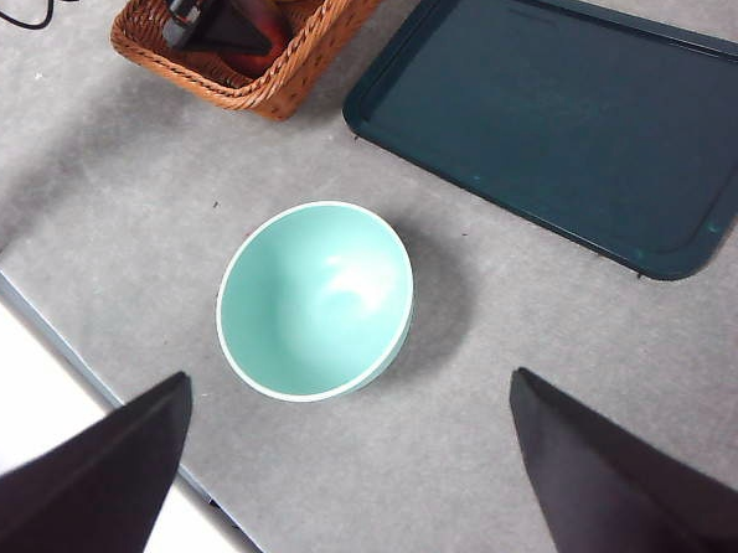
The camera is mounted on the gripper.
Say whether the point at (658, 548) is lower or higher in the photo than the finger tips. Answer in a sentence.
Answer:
In the photo, the point at (658, 548) appears lower than the finger tips.
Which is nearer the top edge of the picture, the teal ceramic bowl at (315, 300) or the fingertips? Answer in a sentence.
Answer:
The teal ceramic bowl at (315, 300) is nearer the top of the picture than the fingertips.
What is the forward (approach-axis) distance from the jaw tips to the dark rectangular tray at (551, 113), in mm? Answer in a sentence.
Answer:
The remaining forward travel before the fingers are even with the dark rectangular tray at (551, 113) is 283 mm.
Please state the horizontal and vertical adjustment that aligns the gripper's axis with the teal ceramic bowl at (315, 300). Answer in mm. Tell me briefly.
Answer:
Go 24 mm to the left and 94 mm down.
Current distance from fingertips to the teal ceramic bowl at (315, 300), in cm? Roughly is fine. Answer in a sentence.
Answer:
Measured at the fingertips, my distance to the teal ceramic bowl at (315, 300) is 26 cm.
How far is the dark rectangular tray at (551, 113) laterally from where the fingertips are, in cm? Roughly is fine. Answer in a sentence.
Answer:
To line the gripper up with the dark rectangular tray at (551, 113), it needs to move 13 cm to the right.
